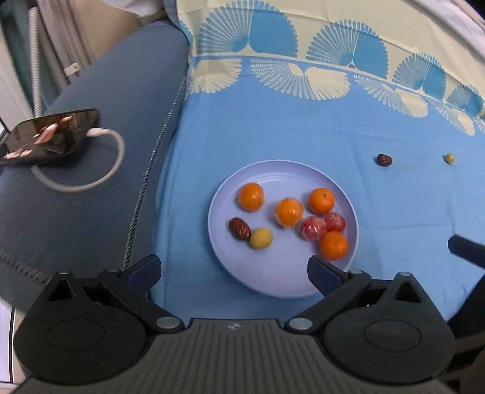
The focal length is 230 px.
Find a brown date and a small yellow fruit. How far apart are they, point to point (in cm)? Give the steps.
Brown date: pixel (239, 229), depth ≈ 28.1 cm
Small yellow fruit: pixel (261, 238), depth ≈ 27.1 cm
Gap in the image plane ≈ 2.8 cm
Depth gap = 28.1 - 27.1 = 1.0 cm
Total distance = sqrt(gap in the image plane^2 + depth gap^2) = sqrt(2.8^2 + 1.0^2) = 3.0 cm
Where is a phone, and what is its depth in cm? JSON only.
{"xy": [48, 136], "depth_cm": 17.5}
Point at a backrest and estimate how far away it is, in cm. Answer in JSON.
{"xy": [303, 45], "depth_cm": 48.3}
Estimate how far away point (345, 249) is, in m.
0.258
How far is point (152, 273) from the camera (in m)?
0.122
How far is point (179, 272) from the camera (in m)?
0.264
